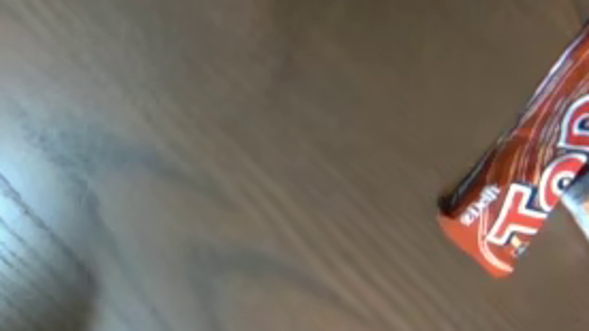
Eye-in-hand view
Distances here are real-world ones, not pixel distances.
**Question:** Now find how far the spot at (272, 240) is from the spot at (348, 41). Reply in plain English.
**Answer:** Going straight from the spot at (348, 41) to the spot at (272, 240) covers 0.112 m.

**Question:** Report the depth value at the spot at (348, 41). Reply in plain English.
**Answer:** The spot at (348, 41) appears at a camera distance of 0.368 m.

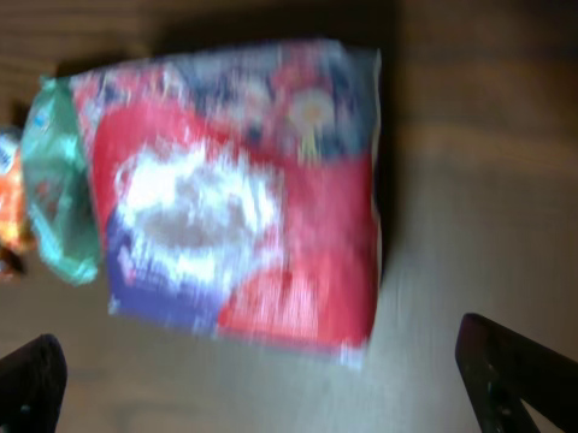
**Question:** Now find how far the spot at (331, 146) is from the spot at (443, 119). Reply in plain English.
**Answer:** Going straight from the spot at (443, 119) to the spot at (331, 146) covers 0.065 m.

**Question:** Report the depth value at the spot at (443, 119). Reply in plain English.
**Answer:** The spot at (443, 119) appears at a camera distance of 0.171 m.

